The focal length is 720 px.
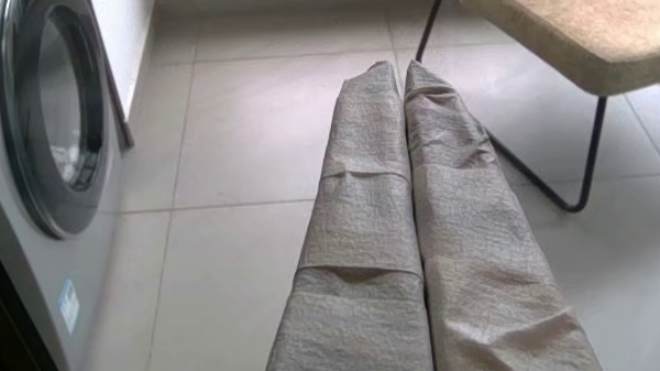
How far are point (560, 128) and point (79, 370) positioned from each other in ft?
4.217

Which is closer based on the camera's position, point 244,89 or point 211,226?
point 211,226

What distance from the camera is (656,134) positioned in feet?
6.021

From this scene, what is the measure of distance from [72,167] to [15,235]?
28.9 cm

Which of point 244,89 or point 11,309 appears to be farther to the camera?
point 244,89

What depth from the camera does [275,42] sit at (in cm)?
222.1

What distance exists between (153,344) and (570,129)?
1.162 metres

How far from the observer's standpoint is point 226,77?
2.101 meters

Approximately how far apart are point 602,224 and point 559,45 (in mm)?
447

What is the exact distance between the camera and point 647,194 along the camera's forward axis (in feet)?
5.545

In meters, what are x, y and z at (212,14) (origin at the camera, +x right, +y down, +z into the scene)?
(-0.387, -0.565, 2.347)

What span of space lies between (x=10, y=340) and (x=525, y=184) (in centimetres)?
123.7

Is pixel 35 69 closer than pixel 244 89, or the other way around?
pixel 35 69

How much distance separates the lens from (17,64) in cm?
107.5

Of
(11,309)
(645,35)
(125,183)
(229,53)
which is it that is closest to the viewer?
(11,309)

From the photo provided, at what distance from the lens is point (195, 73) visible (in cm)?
212.6

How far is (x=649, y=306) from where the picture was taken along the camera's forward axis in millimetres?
1477

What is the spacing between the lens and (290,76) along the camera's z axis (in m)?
2.087

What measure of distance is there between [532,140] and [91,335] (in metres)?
1.151

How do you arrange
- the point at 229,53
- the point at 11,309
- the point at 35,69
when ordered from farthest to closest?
1. the point at 229,53
2. the point at 35,69
3. the point at 11,309

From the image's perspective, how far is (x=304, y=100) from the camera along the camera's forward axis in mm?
2008

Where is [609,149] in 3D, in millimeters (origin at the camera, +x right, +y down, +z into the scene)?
(712, -92, 1802)

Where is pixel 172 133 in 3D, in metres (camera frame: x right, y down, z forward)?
(-0.424, -0.140, 1.931)
